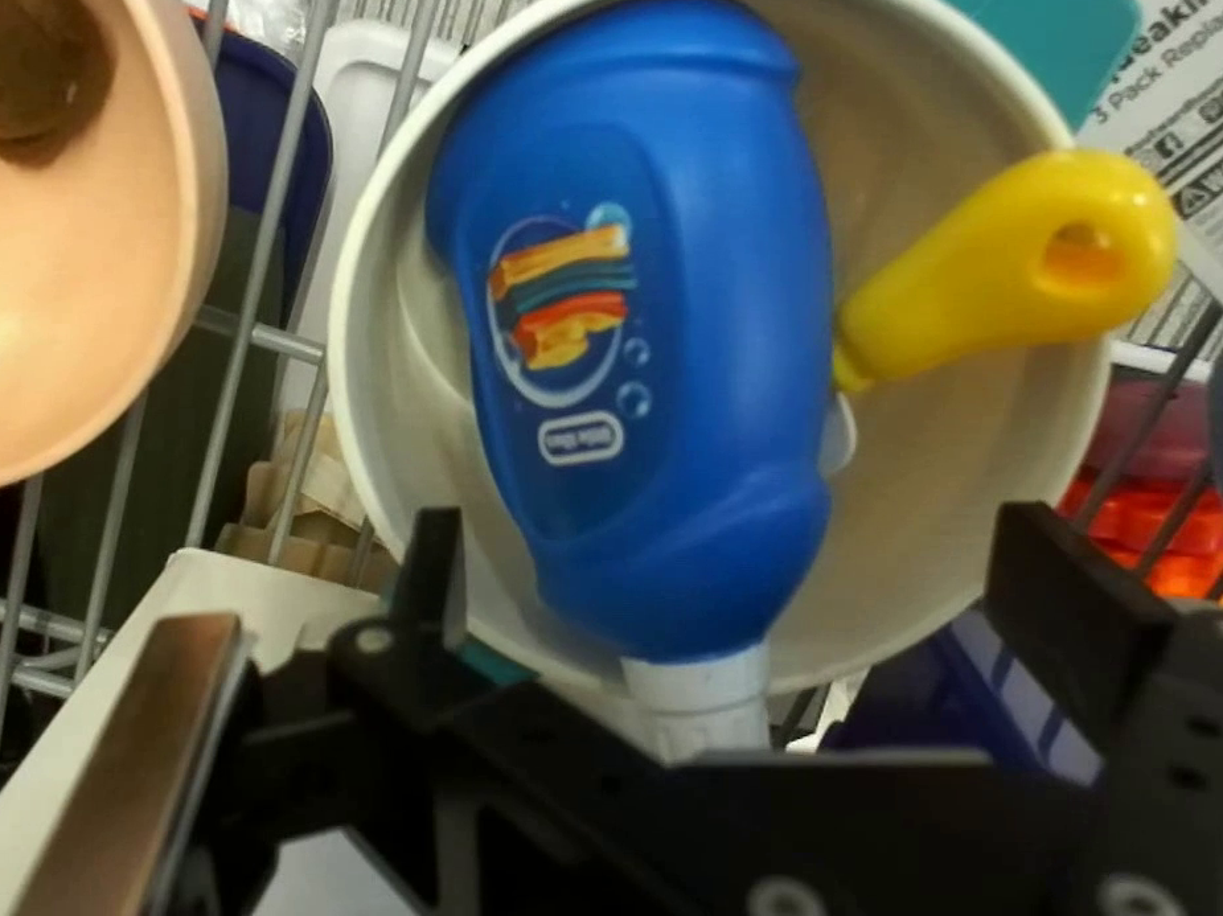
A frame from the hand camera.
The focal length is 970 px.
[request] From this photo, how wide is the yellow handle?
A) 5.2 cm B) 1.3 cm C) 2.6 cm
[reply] C)
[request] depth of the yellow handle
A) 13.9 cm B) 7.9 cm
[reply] A)
